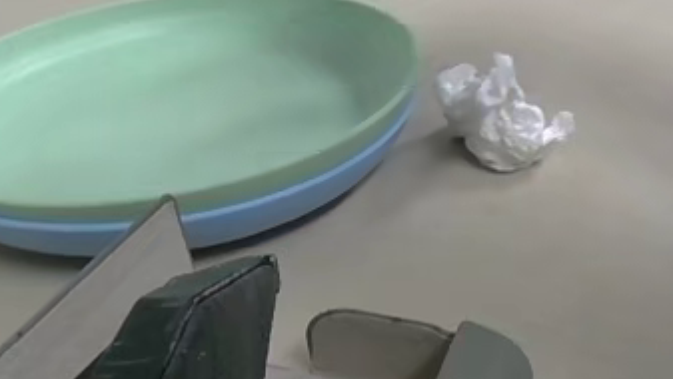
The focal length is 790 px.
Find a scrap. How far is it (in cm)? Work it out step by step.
Location: (502, 110)
Edges: (465, 144), (522, 87)
Span in the image = sqrt((522 - 465)**2 + (144 - 87)**2) = 81 px
Physical span ~ 3.3 cm
Distance from the camera = focal length * physical span / span in the image = 790 * 3.3 / 81 = 32.2 cm
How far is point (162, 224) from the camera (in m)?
0.191
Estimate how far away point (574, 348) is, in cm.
21.6
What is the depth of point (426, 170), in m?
0.291
